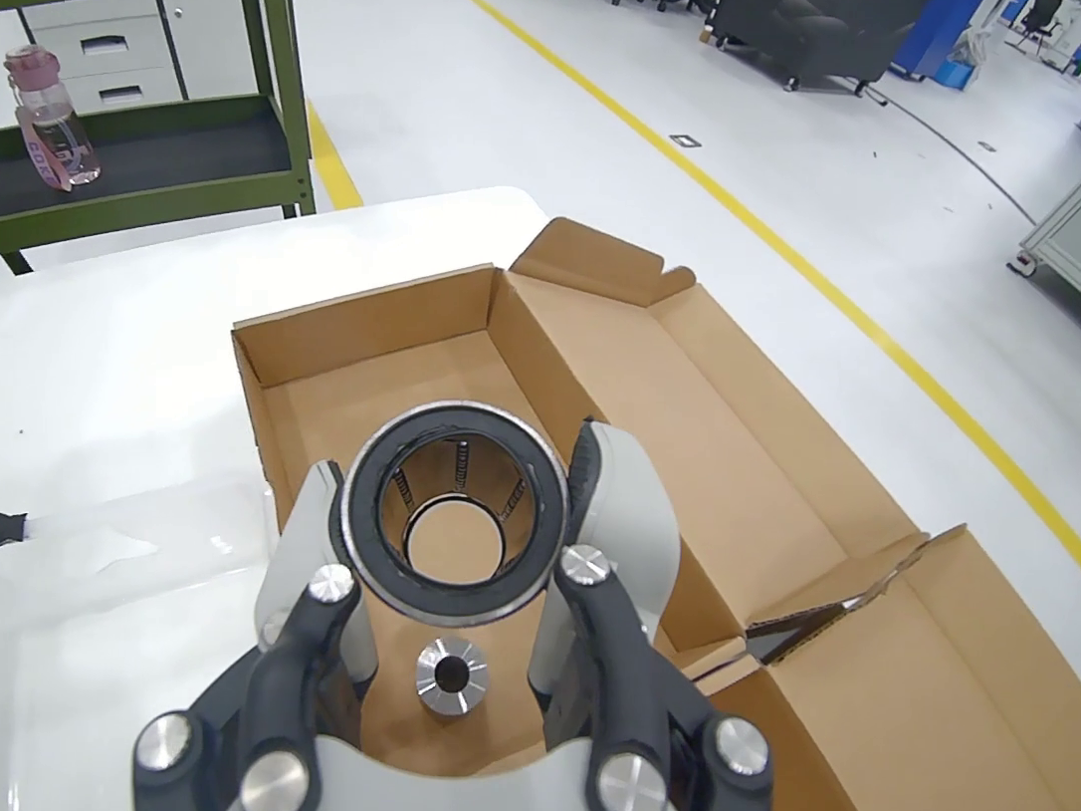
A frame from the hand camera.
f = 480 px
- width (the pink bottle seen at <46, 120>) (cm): 9.7
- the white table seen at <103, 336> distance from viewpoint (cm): 40.9
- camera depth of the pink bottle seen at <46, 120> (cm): 75.9
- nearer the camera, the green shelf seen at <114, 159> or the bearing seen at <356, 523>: bearing
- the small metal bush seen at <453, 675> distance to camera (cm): 24.2
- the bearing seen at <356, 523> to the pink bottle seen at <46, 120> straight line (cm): 113.9
